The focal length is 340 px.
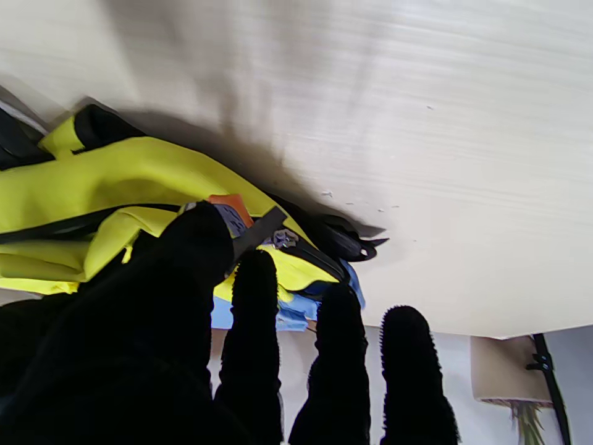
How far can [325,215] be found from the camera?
0.946 ft

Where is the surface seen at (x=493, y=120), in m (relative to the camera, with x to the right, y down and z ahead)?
(0.101, -0.052, 0.188)

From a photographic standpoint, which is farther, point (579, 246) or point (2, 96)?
point (579, 246)

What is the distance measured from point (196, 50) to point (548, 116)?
17.7cm

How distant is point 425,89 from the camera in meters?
0.170

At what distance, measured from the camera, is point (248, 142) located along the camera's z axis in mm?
208

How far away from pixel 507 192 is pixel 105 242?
265mm

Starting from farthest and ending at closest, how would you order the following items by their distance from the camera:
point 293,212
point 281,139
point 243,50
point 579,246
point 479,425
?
1. point 479,425
2. point 579,246
3. point 293,212
4. point 281,139
5. point 243,50

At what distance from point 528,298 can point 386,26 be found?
0.476m

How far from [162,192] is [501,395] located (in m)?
0.896

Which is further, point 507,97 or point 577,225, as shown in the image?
point 577,225

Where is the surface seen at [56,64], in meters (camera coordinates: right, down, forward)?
(-0.120, -0.079, 0.156)

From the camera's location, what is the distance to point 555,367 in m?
0.903

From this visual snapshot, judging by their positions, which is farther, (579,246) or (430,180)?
(579,246)

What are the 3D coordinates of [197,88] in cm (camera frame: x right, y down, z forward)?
(-5.1, -6.9, 17.0)

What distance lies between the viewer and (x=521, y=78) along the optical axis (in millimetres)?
164

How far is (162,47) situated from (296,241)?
0.141 meters

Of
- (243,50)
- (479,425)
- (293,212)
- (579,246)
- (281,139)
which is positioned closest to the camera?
(243,50)

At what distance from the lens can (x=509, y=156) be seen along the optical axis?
21.5 centimetres

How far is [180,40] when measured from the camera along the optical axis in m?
0.146

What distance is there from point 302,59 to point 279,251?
0.394 feet

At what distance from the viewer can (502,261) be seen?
371 mm

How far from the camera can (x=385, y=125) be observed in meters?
0.193
